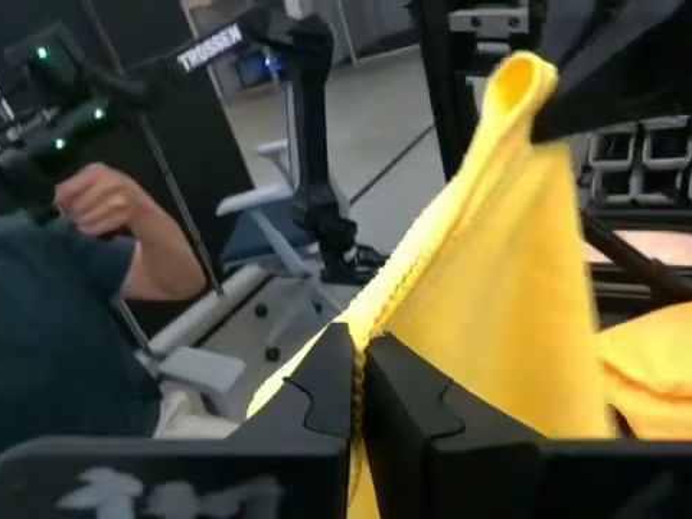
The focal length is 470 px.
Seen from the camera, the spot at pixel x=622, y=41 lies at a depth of 17 cm.
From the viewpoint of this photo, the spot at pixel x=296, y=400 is 7 cm away.
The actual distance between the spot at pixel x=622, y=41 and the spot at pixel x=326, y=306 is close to 200 cm.
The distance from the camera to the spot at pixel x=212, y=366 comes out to 100 cm.
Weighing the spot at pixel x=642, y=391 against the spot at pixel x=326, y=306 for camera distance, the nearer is the spot at pixel x=642, y=391.
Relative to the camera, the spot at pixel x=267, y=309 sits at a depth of 235 cm.
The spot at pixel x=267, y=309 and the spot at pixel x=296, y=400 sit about 232 cm from each other.
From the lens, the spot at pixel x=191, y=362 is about 103 cm away.
